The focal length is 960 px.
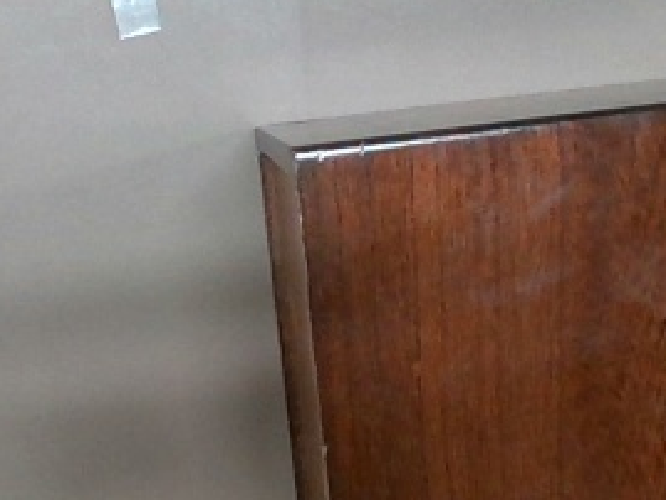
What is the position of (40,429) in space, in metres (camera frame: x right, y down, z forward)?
(-0.176, 0.109, 0.564)

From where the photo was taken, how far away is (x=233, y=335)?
57.2 centimetres

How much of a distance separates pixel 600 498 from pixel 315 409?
0.368 ft

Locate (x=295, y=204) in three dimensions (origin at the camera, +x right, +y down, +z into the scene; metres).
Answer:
(-0.015, -0.018, 0.368)

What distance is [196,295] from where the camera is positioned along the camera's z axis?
56.5cm

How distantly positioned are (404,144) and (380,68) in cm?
21.4

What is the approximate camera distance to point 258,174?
0.559 meters

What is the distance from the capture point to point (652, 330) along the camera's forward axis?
380 millimetres

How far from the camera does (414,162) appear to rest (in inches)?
14.11

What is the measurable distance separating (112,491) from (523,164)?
0.343m

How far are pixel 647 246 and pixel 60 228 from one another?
0.323 m

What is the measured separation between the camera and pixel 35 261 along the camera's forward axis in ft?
1.796

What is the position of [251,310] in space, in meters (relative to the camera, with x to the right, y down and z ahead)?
(-0.050, 0.036, 0.571)

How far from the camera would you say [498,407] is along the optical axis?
375 mm

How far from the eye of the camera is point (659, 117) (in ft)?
1.209

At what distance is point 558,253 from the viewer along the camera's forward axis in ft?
1.214

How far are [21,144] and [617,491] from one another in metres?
0.357

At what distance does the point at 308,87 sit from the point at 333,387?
0.240m
